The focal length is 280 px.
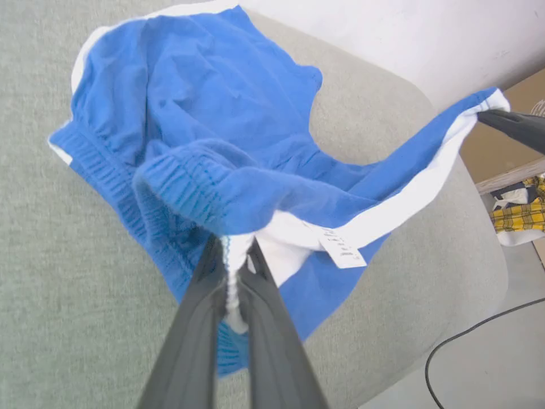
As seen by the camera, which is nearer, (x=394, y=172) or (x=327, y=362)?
(x=394, y=172)

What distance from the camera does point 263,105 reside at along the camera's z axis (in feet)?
0.849

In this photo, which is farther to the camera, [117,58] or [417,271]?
[417,271]

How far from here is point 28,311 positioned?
13.2cm

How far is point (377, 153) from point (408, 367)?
0.250 metres

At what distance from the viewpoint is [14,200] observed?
13.9cm

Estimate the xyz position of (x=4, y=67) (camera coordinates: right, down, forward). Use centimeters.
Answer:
(-17.4, -9.0, 15.7)

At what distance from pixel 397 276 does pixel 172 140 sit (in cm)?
28.4

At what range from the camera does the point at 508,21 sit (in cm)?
72.3

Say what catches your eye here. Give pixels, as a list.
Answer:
- black cable (474, 327)
- pinched waistband (231, 256)

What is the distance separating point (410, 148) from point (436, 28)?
0.678 meters

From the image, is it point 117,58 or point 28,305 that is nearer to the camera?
point 28,305

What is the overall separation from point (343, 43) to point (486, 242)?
1.672 ft

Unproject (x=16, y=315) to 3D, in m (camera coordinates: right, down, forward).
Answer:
(-0.131, 0.058, 0.129)

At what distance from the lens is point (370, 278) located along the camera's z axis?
300 millimetres

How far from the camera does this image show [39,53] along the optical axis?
17.4cm

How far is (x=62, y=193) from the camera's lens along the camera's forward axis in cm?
15.4

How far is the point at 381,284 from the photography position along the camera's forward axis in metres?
0.309
